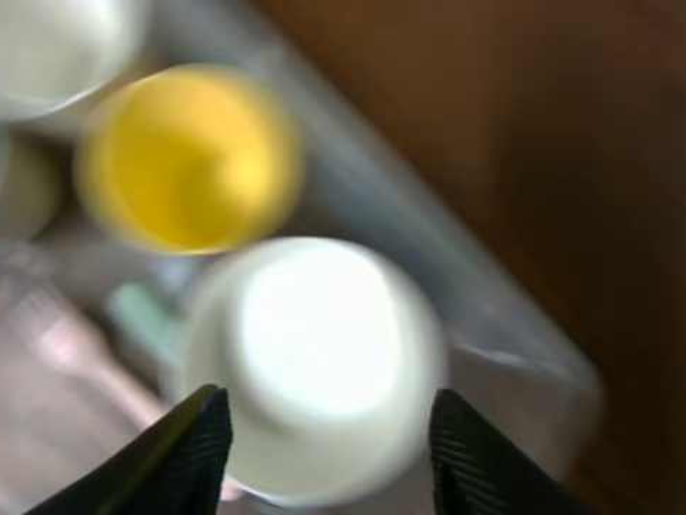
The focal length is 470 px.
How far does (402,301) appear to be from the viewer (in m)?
0.217

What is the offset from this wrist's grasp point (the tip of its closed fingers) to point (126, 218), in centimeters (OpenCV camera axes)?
(-7.8, -4.9, 7.7)

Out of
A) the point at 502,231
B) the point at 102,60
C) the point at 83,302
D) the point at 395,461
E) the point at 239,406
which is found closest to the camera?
the point at 102,60

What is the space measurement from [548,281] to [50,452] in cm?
31.1

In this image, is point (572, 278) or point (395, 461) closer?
point (395, 461)

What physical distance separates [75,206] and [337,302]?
0.159 m

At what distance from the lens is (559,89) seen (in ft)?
1.010

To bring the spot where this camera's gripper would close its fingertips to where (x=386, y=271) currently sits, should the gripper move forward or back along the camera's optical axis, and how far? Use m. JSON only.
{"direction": "forward", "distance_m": 0.120}

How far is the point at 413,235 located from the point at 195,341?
145 mm

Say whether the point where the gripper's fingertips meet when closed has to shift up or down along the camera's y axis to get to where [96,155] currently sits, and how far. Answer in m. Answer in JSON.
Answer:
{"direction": "up", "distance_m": 0.073}

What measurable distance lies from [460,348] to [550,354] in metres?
0.061

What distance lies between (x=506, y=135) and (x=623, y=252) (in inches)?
4.35

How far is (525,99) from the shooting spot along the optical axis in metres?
0.304

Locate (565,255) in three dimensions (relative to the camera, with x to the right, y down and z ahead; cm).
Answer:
(14.3, -0.1, 30.4)

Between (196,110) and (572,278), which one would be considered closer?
(196,110)

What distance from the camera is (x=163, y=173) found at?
0.699 feet

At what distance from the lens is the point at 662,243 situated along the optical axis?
317 millimetres

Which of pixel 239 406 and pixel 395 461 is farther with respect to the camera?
pixel 239 406

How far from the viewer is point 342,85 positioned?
283mm

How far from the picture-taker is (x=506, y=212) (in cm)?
29.9

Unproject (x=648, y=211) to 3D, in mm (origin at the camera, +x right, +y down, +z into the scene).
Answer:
(204, -31, 316)

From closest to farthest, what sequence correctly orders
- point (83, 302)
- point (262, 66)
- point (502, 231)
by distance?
point (83, 302)
point (262, 66)
point (502, 231)

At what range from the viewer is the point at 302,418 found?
0.813ft

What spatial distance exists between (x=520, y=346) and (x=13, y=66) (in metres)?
0.301

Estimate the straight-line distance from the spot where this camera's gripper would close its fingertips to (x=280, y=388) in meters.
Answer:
0.154

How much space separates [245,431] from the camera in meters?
0.229

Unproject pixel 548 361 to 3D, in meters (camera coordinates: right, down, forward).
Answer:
(0.130, 0.066, 0.300)
